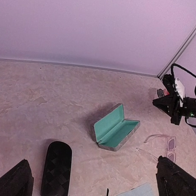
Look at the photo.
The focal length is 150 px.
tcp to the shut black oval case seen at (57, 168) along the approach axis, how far 5.6 inches
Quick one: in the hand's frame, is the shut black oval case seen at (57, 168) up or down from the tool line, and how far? 7.9 inches down
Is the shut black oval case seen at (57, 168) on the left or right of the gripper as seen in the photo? Left
